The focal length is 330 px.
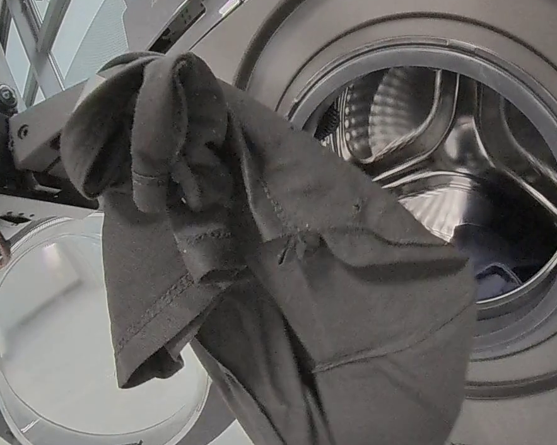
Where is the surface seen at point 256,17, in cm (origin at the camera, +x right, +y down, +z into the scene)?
(-2.1, -19.6, 29.3)

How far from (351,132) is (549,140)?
1.440ft

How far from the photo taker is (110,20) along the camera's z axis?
5.294 feet

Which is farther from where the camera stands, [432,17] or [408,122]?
[408,122]

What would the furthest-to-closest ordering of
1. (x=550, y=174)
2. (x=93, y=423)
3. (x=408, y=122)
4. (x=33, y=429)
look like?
(x=408, y=122), (x=550, y=174), (x=93, y=423), (x=33, y=429)

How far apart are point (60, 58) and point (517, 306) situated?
3.016 metres

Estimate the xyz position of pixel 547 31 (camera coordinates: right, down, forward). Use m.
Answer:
(0.172, -0.134, 0.164)

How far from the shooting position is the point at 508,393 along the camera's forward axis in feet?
0.931

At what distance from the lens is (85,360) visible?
342 millimetres

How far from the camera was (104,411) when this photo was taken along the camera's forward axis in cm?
35.7

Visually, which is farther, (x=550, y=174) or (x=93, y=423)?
(x=550, y=174)

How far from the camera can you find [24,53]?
2321mm

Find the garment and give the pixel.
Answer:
(288, 277)

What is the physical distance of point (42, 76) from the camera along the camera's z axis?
2234 millimetres

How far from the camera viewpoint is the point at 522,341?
0.256 m

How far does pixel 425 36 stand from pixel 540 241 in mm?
431

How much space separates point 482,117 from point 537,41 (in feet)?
1.006

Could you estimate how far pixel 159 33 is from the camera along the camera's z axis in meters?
0.365
